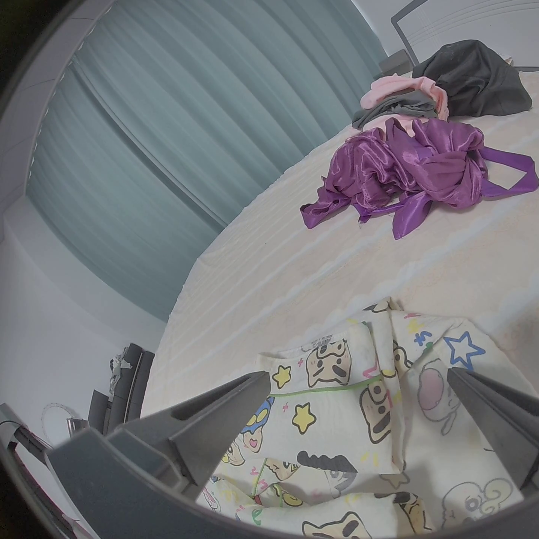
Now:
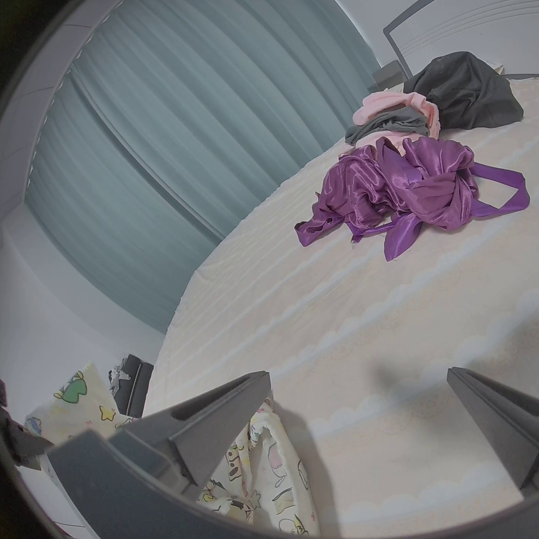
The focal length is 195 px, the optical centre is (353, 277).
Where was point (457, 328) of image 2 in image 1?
[469, 303]
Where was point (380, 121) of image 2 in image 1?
[388, 104]
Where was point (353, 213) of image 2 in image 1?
[360, 193]
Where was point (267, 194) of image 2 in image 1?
[271, 181]
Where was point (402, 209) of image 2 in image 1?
[411, 189]
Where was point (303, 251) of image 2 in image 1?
[308, 233]
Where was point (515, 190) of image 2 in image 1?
[524, 173]
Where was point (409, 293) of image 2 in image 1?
[419, 270]
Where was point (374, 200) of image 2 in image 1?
[383, 179]
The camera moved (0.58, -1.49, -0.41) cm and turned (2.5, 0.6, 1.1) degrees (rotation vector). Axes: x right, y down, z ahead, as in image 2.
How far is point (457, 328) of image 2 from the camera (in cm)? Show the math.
Same point in image 1: (469, 303)
Lens distortion: too large to triangulate
Depth ≈ 13.3 cm
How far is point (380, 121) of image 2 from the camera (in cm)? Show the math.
Same point in image 1: (388, 104)
Lens distortion: too large to triangulate
Depth ≈ 27.7 cm
